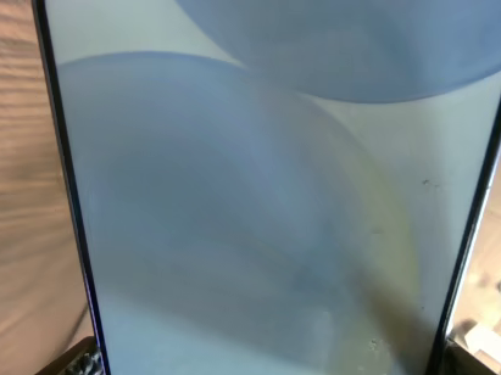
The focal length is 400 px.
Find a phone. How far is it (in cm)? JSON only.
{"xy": [280, 126], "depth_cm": 6.5}
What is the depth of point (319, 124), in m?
0.06
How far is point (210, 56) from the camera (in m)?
0.06
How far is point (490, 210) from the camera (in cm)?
88.5
